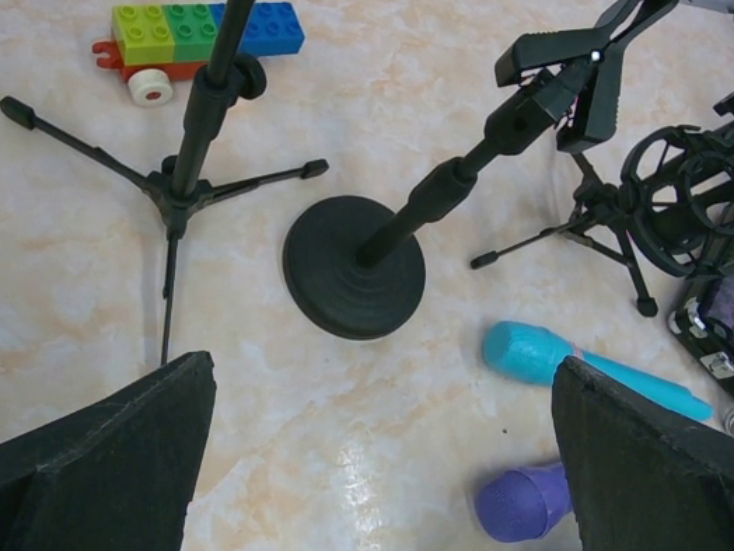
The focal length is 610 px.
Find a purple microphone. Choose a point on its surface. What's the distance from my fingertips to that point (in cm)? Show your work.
Where the fingertips would meet: at (376, 372), depth ≈ 14.9 cm
Purple microphone: at (521, 501), depth ≈ 40.2 cm
Ahead = object depth − fingertip depth = 40.2 − 14.9 = 25.3 cm
Right of the fingertips ≈ 9.7 cm
Down from the fingertips ≈ 11.9 cm
Total distance = √(ahead² + right² + down²) = √(25.3² + 9.7² + 11.9²) = 29.6 cm
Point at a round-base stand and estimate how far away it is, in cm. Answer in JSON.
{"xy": [355, 283], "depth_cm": 43.3}
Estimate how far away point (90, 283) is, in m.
0.374
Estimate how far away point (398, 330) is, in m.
0.455
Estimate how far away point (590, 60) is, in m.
0.229
